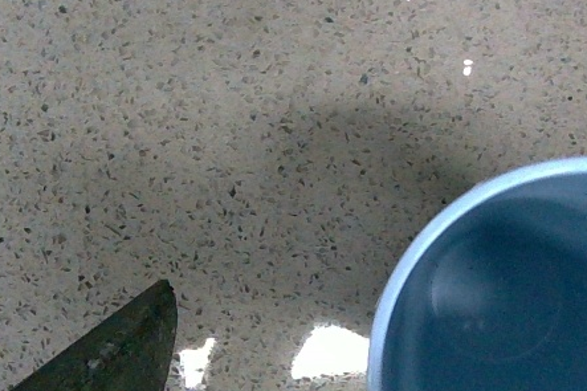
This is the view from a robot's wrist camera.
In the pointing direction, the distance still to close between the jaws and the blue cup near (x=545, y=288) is 6.5 cm.
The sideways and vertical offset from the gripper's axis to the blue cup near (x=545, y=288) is 6.0 cm right and 4.5 cm down.
